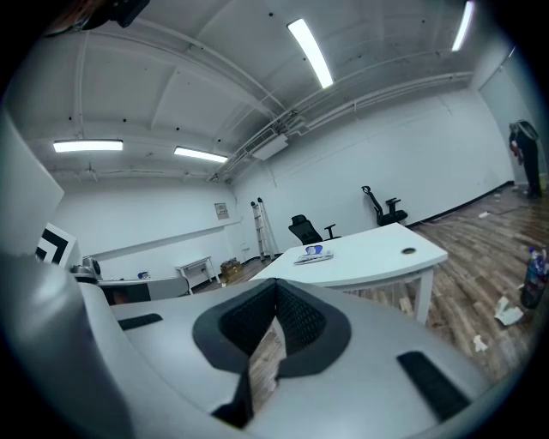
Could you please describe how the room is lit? The room is lit by bright, long white lights on the ceiling.
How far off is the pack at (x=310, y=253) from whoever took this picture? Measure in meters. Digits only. 0.74
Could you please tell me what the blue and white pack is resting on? On the white table.
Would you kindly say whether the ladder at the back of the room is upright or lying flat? The ladder is standing upright.
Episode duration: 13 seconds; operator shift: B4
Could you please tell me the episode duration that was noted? The noted episode duration is 13 seconds.
